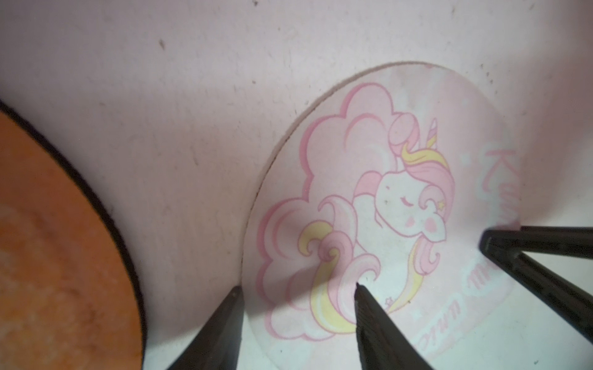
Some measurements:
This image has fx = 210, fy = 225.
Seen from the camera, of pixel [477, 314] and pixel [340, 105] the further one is pixel [477, 314].
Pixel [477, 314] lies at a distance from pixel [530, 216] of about 7.6cm.
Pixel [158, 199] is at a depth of 7.8cm.
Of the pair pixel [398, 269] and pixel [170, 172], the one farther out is pixel [398, 269].
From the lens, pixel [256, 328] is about 10.0cm away.
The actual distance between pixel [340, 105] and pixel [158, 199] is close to 8.1cm.
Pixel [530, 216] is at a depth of 14.6cm.
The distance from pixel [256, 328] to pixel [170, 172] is 7.8cm.
